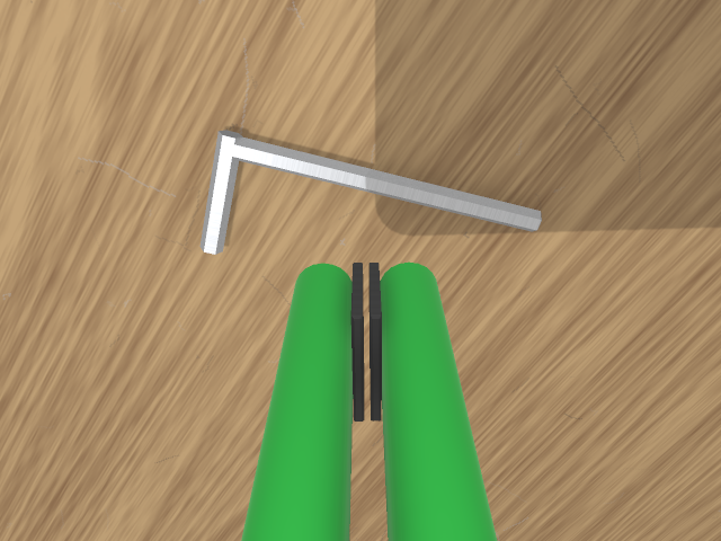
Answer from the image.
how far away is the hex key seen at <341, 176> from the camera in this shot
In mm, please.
Its depth is about 140 mm.
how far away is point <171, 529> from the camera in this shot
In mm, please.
Its depth is about 197 mm.
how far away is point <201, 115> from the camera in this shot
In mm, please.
Its depth is about 138 mm.
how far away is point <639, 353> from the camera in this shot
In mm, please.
Its depth is about 171 mm.
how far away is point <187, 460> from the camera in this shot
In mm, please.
Its depth is about 184 mm.
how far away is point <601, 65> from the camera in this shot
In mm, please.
Its depth is about 135 mm.
